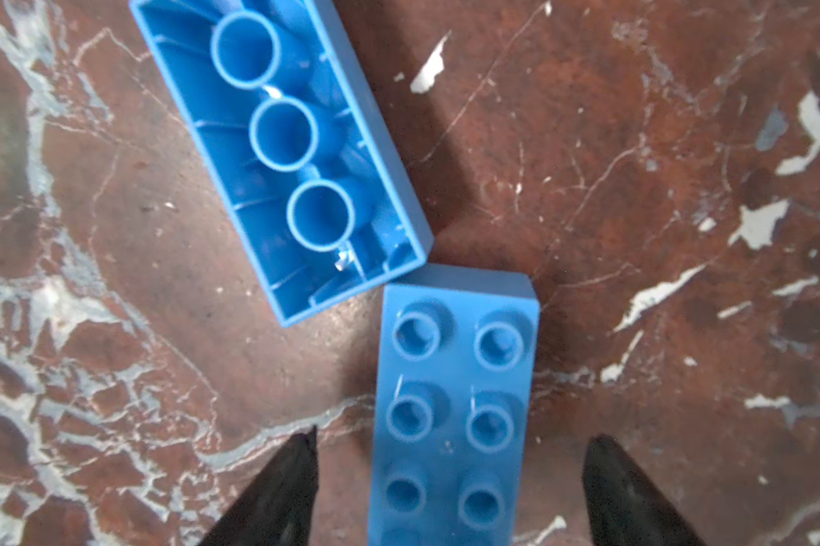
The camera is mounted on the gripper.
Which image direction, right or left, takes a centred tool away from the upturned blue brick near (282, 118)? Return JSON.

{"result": "right"}

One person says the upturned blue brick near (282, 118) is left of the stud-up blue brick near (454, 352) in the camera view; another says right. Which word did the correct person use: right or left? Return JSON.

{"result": "left"}

